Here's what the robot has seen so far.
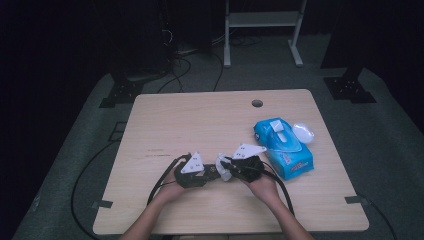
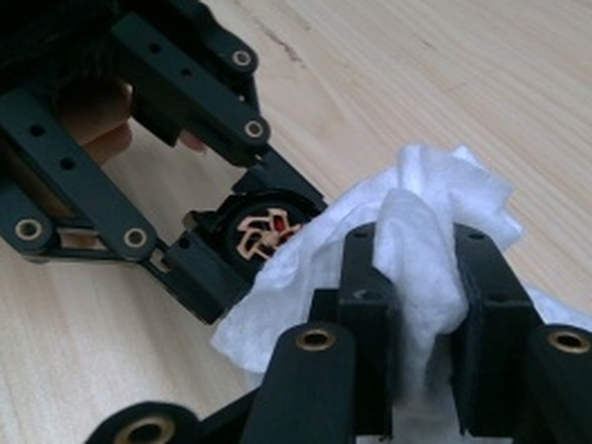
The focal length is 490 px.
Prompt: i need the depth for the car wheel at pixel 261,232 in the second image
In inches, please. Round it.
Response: 5 in

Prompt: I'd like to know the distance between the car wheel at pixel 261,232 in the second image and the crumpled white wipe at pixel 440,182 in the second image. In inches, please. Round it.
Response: 2 in

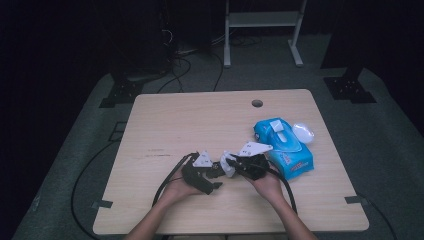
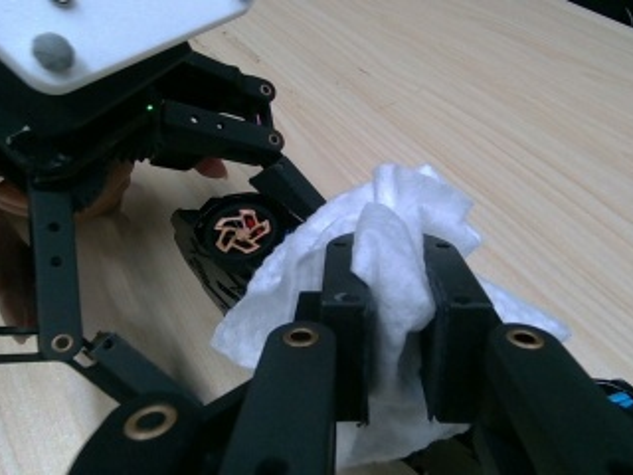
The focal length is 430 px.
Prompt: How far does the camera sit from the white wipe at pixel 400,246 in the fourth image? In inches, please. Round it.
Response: 3 in

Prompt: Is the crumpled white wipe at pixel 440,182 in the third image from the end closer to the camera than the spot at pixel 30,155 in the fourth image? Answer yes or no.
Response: yes

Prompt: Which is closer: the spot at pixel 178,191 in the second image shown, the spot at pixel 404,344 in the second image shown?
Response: the spot at pixel 404,344 in the second image shown

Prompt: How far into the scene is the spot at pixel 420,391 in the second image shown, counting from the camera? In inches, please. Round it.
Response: 3 in

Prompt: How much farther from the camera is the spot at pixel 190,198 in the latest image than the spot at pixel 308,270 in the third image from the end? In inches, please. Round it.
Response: 5 in

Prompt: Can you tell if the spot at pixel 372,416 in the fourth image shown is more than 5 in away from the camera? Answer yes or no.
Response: no

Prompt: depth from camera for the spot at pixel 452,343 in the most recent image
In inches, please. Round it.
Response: 3 in

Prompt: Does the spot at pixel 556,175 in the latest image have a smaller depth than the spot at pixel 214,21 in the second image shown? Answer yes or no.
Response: no

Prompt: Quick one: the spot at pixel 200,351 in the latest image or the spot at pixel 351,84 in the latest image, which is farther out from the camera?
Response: the spot at pixel 351,84 in the latest image

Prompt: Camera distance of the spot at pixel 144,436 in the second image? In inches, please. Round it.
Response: 2 in

